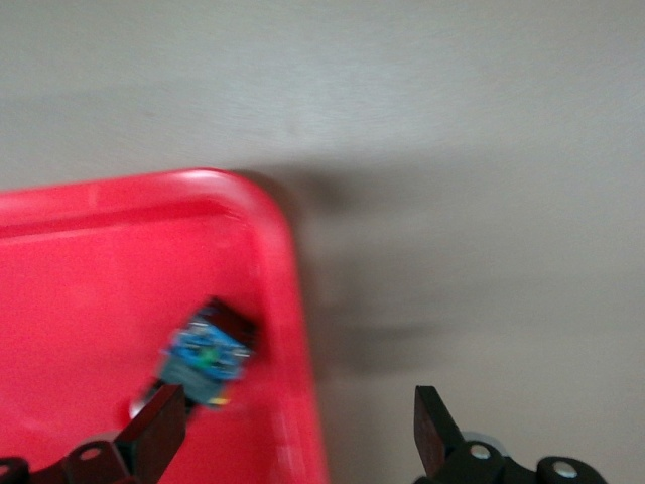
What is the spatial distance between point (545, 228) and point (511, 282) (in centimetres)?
3.4

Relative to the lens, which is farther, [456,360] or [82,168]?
[456,360]

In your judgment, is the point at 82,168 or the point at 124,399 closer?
the point at 82,168

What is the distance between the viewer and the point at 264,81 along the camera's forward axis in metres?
0.19

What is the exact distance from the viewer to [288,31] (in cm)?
18.5

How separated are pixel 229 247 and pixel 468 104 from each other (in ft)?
0.47

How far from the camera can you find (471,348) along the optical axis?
8.84 inches

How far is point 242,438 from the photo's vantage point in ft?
0.77

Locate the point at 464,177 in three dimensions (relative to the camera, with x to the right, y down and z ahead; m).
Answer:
(0.072, -0.036, 0.203)

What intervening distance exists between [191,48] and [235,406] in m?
0.19

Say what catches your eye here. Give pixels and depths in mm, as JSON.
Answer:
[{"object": "dark switch", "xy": [210, 352], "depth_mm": 188}]

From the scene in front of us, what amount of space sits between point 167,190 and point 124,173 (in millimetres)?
42

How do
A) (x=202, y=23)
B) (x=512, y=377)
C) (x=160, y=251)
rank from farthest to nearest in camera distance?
1. (x=512, y=377)
2. (x=160, y=251)
3. (x=202, y=23)

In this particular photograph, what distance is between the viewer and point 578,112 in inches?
7.73

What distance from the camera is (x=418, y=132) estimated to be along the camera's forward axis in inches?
7.75

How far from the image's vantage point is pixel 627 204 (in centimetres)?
20.8

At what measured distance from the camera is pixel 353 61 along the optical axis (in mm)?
189

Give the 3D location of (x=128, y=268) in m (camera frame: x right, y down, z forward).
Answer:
(-0.106, 0.012, 0.209)
